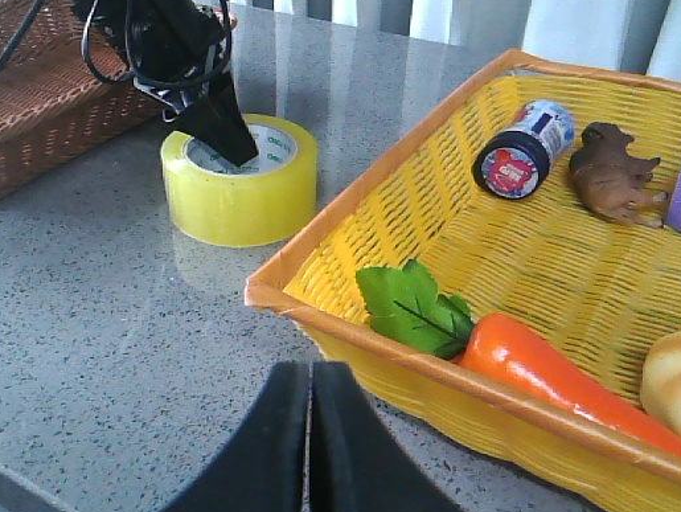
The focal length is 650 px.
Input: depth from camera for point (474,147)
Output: 0.495 m.
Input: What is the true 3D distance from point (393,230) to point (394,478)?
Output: 0.326 m.
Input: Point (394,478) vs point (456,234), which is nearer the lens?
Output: Point (394,478).
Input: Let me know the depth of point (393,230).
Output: 0.398 m.
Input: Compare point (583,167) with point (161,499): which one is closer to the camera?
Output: Point (161,499).
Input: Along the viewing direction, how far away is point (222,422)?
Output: 0.330 m.
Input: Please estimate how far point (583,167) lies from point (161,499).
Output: 0.370 m.
